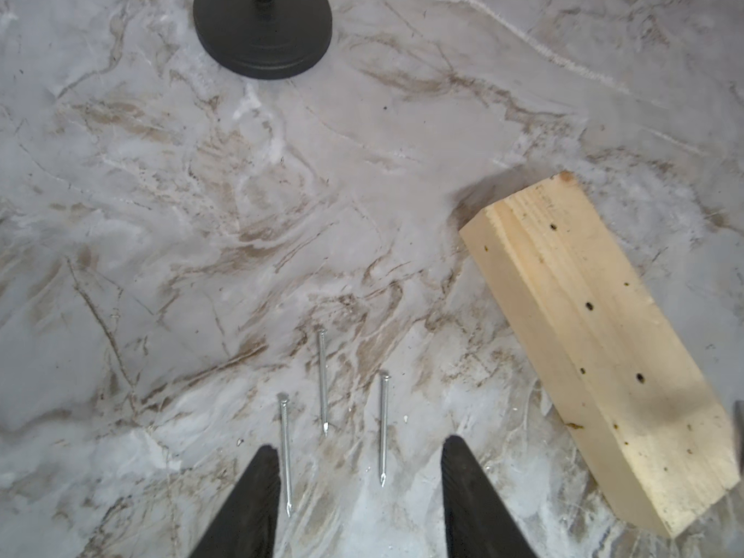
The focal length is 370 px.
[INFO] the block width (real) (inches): 3
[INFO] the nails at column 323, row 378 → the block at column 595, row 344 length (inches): 7
